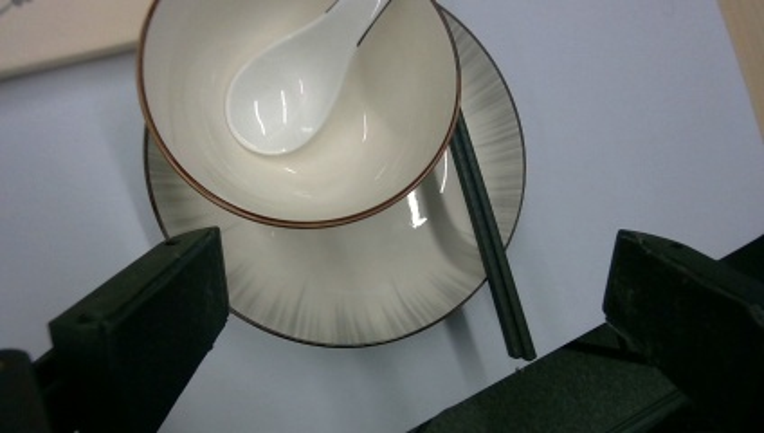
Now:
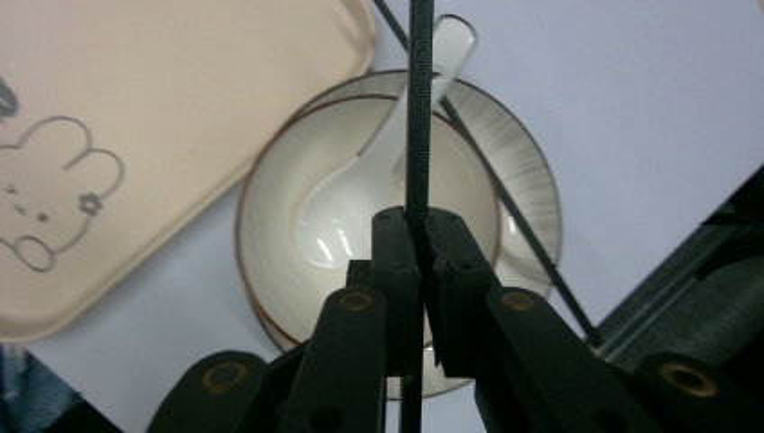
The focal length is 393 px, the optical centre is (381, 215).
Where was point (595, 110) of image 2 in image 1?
[581, 126]
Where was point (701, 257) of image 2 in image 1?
[655, 417]
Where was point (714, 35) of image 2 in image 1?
[704, 104]
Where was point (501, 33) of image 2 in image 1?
[507, 21]
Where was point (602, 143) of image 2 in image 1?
[582, 160]
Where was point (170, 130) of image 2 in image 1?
out of view
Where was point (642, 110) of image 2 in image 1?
[627, 145]
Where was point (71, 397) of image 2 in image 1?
out of view
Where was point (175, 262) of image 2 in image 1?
[85, 97]
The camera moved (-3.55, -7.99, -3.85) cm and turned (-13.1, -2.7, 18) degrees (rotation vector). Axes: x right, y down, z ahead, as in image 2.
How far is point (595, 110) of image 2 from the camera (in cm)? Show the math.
Match in image 1: (581, 126)
Lens distortion: small
Without the rotation = (581, 126) rotated by (13.1, 2.7, -18) degrees = (570, -49)
Shift in y = -49 - 110 = -159 px
Pixels from centre = -49 - 215 = -264 px
Depth = (focal length × move down - pixels from centre × move ahead) / shift = (393 × (-7.99) - (-264) × (-3.85)) / (-159) = (-3140.07 - 1016.4) / (-159) = -4156.47 / (-159) = 26.1 cm
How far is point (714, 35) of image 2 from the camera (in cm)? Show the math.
Match in image 1: (704, 104)
Lens distortion: small
Without the rotation = (704, 104) rotated by (13.1, 2.7, -18) degrees = (708, -128)
Shift in y = -128 - 35 = -163 px
Pixels from centre = -128 - 215 = -343 px
Depth = (focal length × move down - pixels from centre × move ahead) / shift = (393 × (-7.99) - (-343) × (-3.85)) / (-163) = (-3140.07 - 1320.55) / (-163) = -4460.62 / (-163) = 27.4 cm
